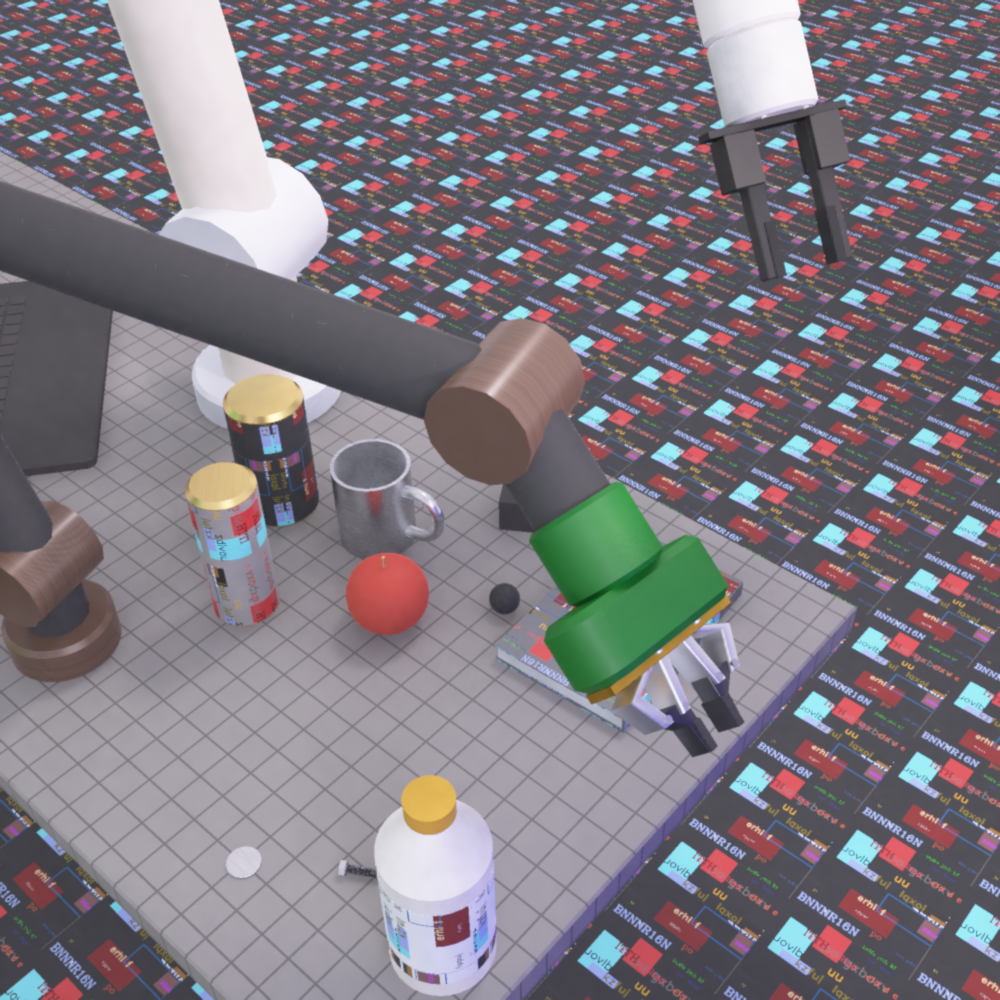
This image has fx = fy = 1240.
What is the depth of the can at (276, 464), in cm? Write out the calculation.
True size ≈ 13.3 cm
Endpoints: (257, 375), (289, 525)
Size in the image = √((289 - 257)² + (525 - 375)²) = 153 px
Distance from the camera = focal length × true size / size in the image = 1240 × 13.3 / 153 = 107.8 cm
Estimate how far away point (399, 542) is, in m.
1.045
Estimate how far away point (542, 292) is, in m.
2.491
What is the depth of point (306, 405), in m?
1.170
